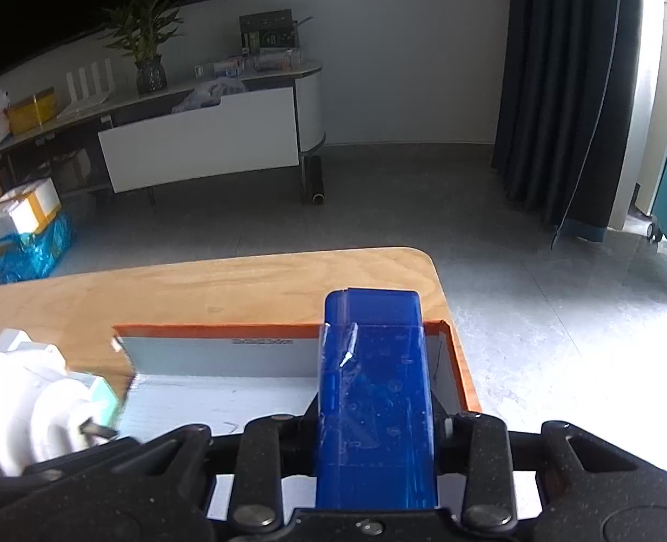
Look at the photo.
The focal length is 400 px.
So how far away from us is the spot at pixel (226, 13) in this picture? Approx. 115.8 cm.
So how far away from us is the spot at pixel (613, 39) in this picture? Approx. 65.5 cm.
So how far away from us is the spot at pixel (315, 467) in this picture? Approx. 8.9 cm.
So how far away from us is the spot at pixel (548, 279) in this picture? Approx. 90.0 cm.
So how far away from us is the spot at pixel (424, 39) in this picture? Approx. 122.1 cm.
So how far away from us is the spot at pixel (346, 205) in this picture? Approx. 123.8 cm.
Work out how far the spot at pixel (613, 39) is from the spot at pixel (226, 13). Approx. 118.8 cm.
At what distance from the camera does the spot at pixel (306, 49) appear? Approx. 125.3 cm.
